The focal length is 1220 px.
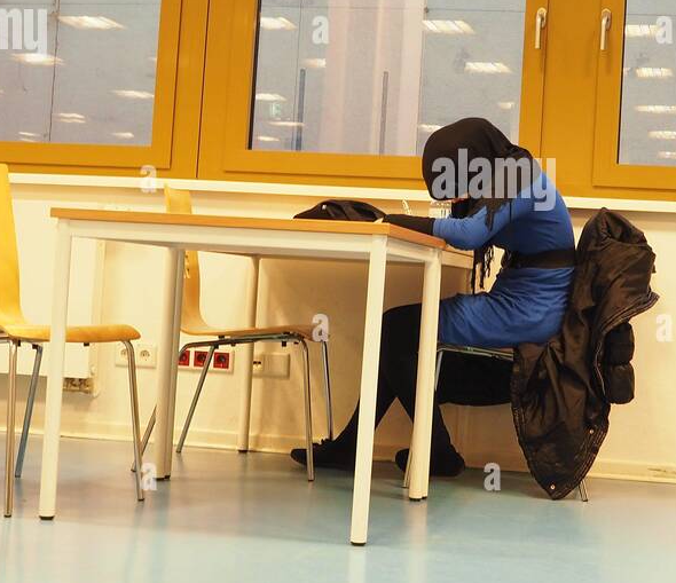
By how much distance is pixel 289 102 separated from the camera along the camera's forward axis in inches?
178

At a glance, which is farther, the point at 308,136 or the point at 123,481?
the point at 308,136

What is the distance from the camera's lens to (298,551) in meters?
2.70

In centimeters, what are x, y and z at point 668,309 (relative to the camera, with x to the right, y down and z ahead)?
(111, 6, 401)

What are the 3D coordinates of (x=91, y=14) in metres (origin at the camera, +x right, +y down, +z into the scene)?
(-0.93, -1.06, 4.75)

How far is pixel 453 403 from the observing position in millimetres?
4041

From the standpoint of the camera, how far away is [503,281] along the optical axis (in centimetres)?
369

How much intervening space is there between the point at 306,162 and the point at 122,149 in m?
0.71

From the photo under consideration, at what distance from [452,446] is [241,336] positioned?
33.0 inches

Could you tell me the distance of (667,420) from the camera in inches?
158

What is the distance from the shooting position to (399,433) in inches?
169

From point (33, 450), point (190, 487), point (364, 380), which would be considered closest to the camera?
point (364, 380)

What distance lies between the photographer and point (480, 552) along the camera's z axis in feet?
9.06

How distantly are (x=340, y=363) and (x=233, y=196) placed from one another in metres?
0.71

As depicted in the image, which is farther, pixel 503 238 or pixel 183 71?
pixel 183 71

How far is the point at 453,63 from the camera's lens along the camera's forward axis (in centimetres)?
436

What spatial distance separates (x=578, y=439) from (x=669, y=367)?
0.64m

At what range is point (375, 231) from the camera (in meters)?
2.78

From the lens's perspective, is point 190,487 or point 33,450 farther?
point 33,450

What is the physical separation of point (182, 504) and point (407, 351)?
931 mm

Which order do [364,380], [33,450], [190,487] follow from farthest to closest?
[33,450] > [190,487] > [364,380]

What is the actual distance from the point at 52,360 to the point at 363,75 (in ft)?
6.11

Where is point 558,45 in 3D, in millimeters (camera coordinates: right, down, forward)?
(774, -868, 4212)
